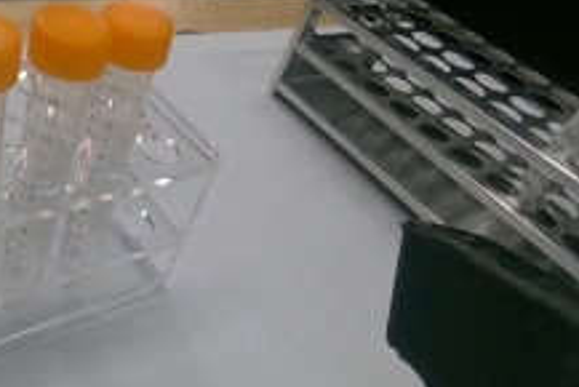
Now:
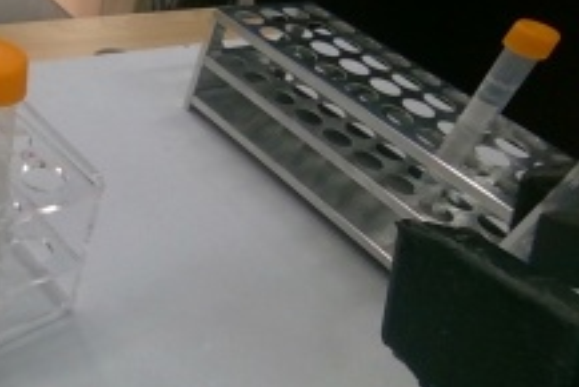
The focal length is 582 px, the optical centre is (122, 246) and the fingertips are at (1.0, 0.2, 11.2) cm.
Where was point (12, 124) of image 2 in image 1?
[144, 91]
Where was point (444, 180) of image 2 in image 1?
[551, 181]
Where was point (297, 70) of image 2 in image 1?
[398, 60]
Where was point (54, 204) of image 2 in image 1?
[168, 177]
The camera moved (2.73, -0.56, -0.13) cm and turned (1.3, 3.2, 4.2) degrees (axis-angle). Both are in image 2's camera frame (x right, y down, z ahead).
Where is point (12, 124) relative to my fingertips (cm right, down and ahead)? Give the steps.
Match in image 1: (144, 91)
Lens distortion: small
Without the rotation = (144, 91) rotated by (-1.3, -3.2, -4.2) degrees = (101, 105)
Shift in x = 101 - 12 = 89 px
Pixels from centre = 101 - 122 = -21 px
Depth = (focal length × move right - pixels from centre × move ahead) / shift = (582 × 2.73 - (-21) × (-0.13)) / 89 = (1588.86 - 2.73) / 89 = 1586.13 / 89 = 17.8 cm
Right of the camera = (x - centre x) × depth / focal length = (12 - 122) × 17.8 / 582 = -3.4 cm
Down from the camera = (y - centre y) × depth / focal length = (124 - 246) × 17.8 / 582 = -3.7 cm
From the fingertips = (right, down, depth) - fingertips = (-3.4, -3.7, 17.8) - (1.0, 0.2, 11.2) = (-4.4, -3.9, 6.6) cm
Would the fingertips close on that exact spot? no
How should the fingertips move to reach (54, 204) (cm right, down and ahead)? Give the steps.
Match in image 1: (168, 177)
Lens distortion: small
Without the rotation = (168, 177) rotated by (-1.3, -3.2, -4.2) degrees = (131, 189)
Shift in x = 131 - 54 = 77 px
Pixels from centre = 131 - 122 = 9 px
Depth = (focal length × move right - pixels from centre × move ahead) / shift = (582 × 2.73 - 9 × (-0.13)) / 77 = (1588.86 - (-1.17)) / 77 = 1590.03 / 77 = 20.6 cm
Right of the camera = (x - centre x) × depth / focal length = (54 - 122) × 20.6 / 582 = -2.4 cm
Down from the camera = (y - centre y) × depth / focal length = (204 - 246) × 20.6 / 582 = -1.5 cm
From the fingertips = (right, down, depth) - fingertips = (-2.4, -1.5, 20.6) - (1.0, 0.2, 11.2) = (-3.4, -1.7, 9.4) cm
Would the fingertips close on that exact spot? no
